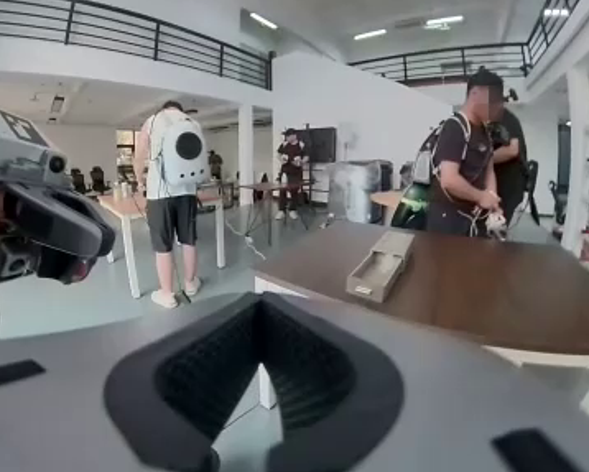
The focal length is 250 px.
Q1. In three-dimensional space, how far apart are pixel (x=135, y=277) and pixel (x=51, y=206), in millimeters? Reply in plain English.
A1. The estimated distance from pixel (x=51, y=206) to pixel (x=135, y=277) is 2012 mm.

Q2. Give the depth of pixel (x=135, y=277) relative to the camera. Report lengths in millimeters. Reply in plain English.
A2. Looking through the camera, pixel (x=135, y=277) is about 1796 mm away.

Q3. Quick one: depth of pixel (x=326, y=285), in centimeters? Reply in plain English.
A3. From the lens, pixel (x=326, y=285) is about 80.2 cm away.

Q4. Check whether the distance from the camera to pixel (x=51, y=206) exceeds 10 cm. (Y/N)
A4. Y

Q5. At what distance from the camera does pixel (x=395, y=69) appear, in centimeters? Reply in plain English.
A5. The camera sees pixel (x=395, y=69) at a depth of 529.3 cm.

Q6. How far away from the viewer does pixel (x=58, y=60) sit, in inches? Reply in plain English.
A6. Measured from the camera, pixel (x=58, y=60) is 74.2 in away.

